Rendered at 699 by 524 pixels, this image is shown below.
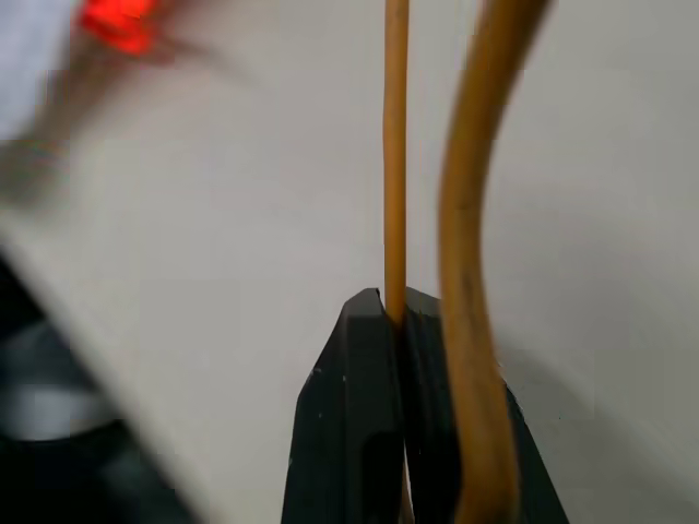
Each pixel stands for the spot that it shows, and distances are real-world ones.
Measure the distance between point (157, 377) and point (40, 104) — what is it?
107 millimetres

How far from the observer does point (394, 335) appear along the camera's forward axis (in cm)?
7.5

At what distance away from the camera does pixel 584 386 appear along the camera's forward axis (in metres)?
0.114

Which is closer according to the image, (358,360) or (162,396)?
(358,360)

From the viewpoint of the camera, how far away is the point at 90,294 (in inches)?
5.44

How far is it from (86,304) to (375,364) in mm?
114

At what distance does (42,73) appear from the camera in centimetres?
14.9

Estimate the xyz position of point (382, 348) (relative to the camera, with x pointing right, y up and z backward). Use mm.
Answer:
(6, -14, -68)

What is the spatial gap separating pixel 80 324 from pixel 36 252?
0.031 metres

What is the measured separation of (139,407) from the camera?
0.129 metres

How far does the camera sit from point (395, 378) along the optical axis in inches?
2.57

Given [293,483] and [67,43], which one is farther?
[67,43]

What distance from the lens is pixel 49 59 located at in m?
0.149

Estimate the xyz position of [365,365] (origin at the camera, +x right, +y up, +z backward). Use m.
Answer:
(0.003, -0.016, -0.066)

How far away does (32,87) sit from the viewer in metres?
0.149

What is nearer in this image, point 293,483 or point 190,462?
point 293,483

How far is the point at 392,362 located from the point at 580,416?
2.98 inches

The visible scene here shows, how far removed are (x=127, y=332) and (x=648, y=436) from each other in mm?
150

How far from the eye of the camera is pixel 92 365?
0.479 feet

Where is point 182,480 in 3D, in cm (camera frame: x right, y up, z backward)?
(-4.7, -6.4, -12.3)

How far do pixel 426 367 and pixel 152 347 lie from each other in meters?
0.099
